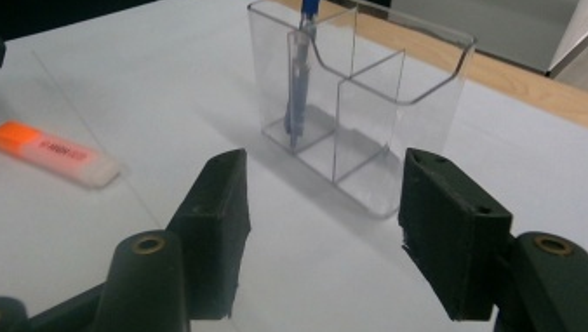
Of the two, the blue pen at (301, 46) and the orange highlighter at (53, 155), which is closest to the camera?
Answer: The blue pen.
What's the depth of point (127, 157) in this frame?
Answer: ~286 millimetres.
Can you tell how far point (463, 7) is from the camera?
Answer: ~1592 millimetres.
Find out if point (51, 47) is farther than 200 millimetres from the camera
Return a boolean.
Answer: True
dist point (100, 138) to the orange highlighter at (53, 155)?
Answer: ~41 millimetres.
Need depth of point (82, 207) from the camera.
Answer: ~248 millimetres.
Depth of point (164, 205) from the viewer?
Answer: ~249 millimetres.
